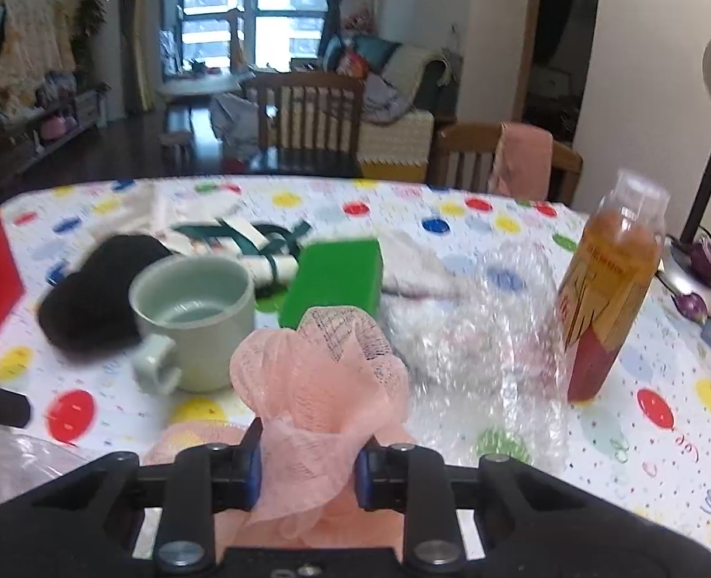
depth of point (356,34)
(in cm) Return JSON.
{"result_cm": 393.2}
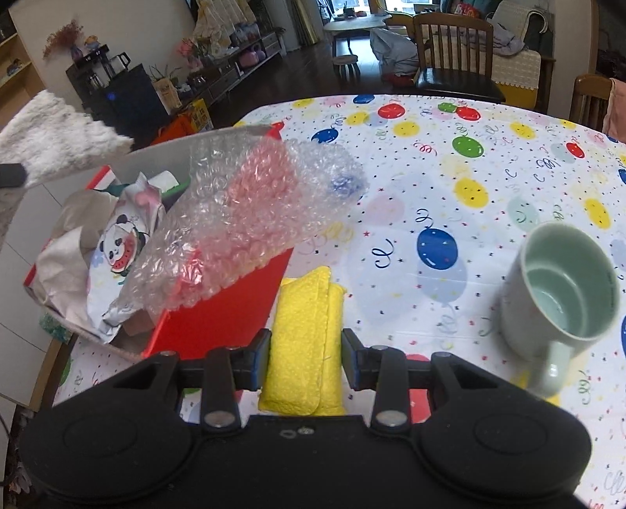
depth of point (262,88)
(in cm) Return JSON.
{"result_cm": 265.6}
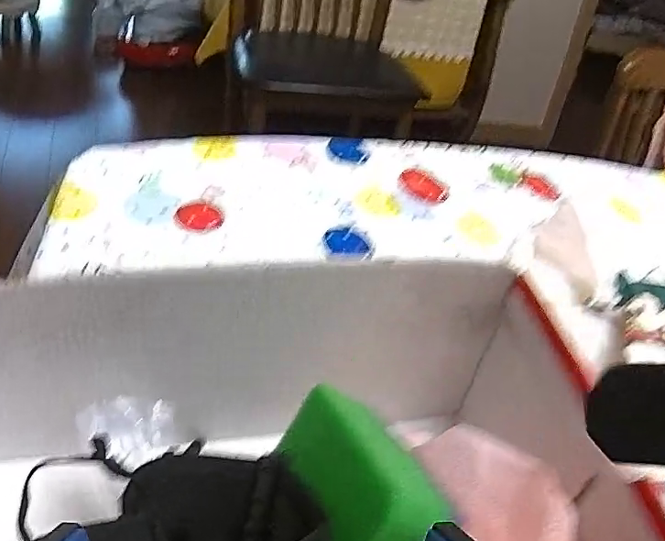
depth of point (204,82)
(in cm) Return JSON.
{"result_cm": 235.6}
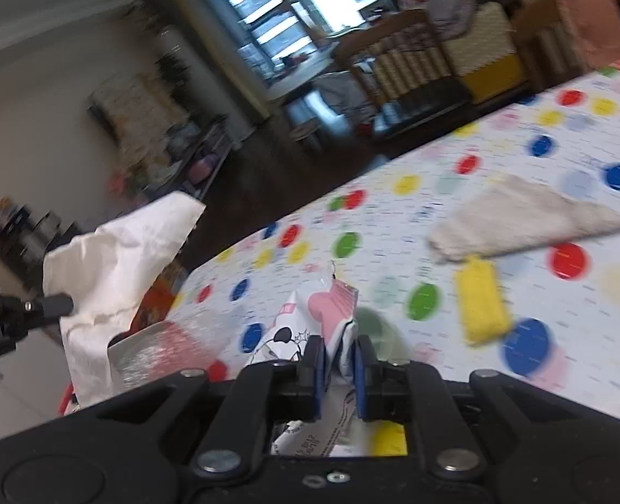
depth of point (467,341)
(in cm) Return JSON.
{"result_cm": 33.2}
